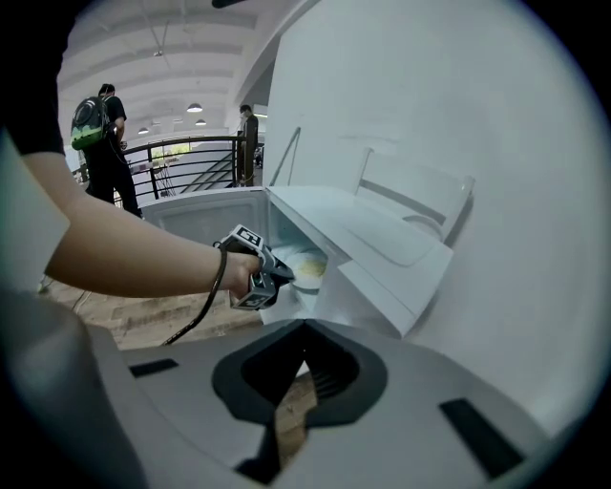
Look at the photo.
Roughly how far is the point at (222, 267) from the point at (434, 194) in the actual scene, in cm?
Approximately 49.0 cm.
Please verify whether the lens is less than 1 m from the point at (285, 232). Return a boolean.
True
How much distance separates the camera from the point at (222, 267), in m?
Approximately 0.192 m.
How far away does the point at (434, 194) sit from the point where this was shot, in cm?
Approximately 28.7 cm.
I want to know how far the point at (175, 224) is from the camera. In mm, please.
Approximately 300 mm.
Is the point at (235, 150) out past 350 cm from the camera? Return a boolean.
False
